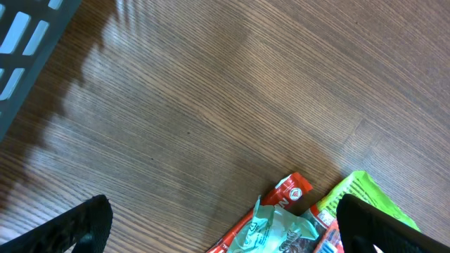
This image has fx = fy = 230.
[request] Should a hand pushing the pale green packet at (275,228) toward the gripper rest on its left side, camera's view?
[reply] no
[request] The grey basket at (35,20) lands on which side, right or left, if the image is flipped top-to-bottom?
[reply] left
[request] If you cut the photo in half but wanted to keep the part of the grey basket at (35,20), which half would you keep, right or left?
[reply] left
